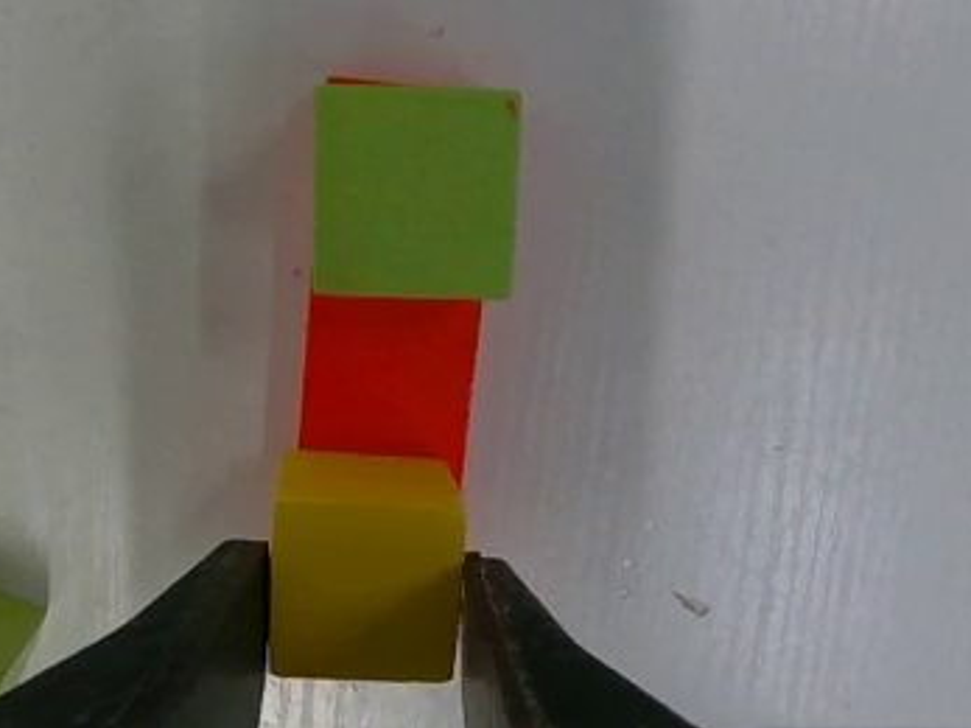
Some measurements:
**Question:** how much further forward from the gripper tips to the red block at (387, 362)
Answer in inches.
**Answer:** 1.2 in in the pointing direction.

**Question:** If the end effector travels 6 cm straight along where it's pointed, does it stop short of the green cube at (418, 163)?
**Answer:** no

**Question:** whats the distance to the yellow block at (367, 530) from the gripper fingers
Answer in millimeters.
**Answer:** Around 11 mm to the yellow block at (367, 530).

